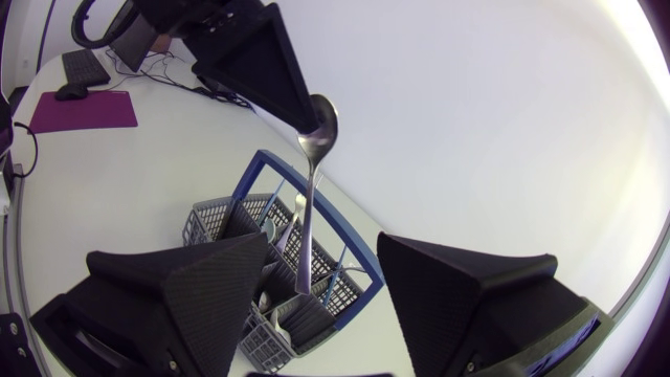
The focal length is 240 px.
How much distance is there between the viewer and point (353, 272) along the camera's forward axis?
500 millimetres

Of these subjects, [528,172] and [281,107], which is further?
[528,172]

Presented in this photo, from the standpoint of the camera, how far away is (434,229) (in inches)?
26.76

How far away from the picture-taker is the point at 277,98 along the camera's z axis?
4.88 inches

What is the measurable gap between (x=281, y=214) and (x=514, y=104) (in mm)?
687

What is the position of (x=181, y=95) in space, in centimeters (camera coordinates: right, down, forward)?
(-54.9, -30.9, 75.4)

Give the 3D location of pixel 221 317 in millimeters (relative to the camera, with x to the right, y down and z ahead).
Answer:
(-36, 49, 67)

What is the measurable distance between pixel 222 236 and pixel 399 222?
0.57 meters

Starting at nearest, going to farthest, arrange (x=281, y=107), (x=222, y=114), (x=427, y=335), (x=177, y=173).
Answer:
(x=427, y=335) < (x=281, y=107) < (x=177, y=173) < (x=222, y=114)

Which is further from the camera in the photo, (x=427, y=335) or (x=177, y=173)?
(x=177, y=173)

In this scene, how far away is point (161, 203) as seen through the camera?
363 mm

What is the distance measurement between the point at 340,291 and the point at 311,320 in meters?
0.07

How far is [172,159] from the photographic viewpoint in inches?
18.54

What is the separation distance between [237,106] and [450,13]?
909 mm

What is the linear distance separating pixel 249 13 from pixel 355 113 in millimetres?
711

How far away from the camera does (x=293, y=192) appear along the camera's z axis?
0.65m

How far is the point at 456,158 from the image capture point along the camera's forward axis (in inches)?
24.59

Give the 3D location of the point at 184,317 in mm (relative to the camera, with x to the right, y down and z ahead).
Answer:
(-38, 38, 47)

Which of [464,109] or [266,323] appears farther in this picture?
[464,109]

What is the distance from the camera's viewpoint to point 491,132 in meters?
0.56

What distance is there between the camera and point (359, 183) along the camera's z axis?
0.80 metres

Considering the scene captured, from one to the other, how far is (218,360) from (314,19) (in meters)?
1.01

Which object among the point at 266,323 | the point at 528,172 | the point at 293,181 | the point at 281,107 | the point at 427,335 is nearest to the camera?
the point at 427,335
